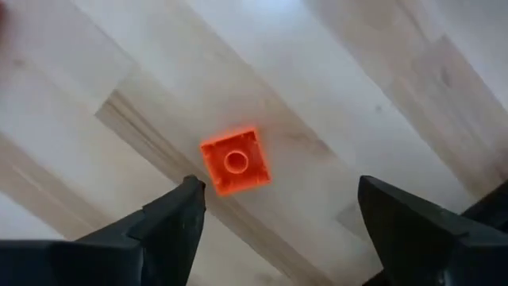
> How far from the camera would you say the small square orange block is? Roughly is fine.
0.16 m.
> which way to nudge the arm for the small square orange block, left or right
Left.
